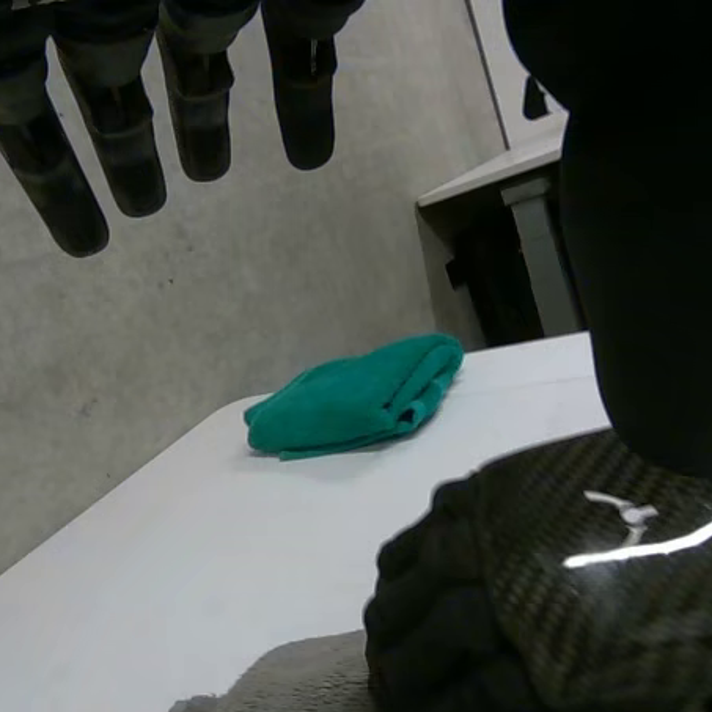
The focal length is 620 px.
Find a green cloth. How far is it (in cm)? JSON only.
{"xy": [356, 401], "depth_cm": 57.2}
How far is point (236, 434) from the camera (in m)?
0.807
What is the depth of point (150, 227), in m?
0.912
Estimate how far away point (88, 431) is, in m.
0.779
